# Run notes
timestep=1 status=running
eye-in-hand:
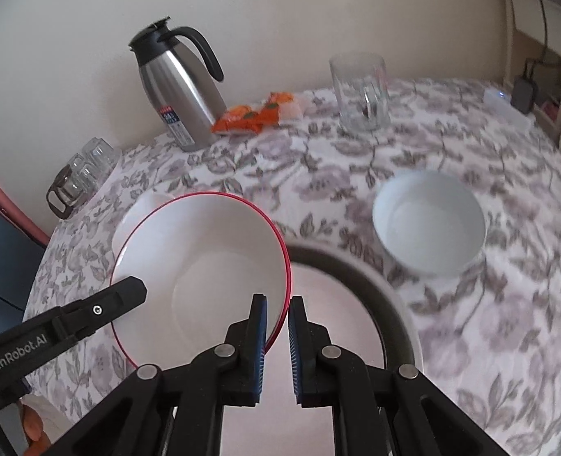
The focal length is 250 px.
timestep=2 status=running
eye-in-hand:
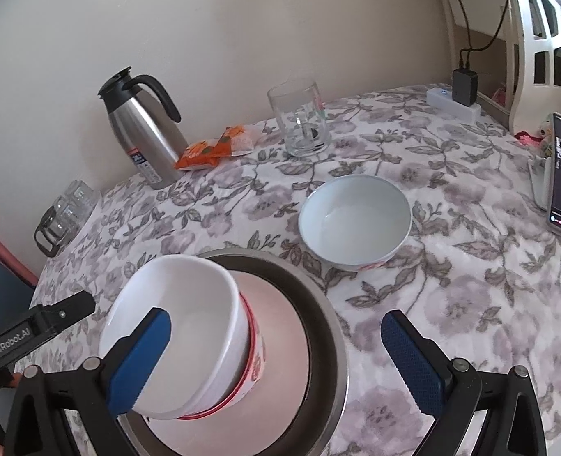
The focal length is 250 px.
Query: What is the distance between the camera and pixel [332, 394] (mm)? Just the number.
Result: 140
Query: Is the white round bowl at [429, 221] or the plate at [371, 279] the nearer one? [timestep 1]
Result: plate
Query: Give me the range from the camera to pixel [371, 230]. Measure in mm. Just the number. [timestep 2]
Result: 256
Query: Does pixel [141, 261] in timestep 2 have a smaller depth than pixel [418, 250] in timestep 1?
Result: no
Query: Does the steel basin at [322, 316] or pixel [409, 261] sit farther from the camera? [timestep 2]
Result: pixel [409, 261]
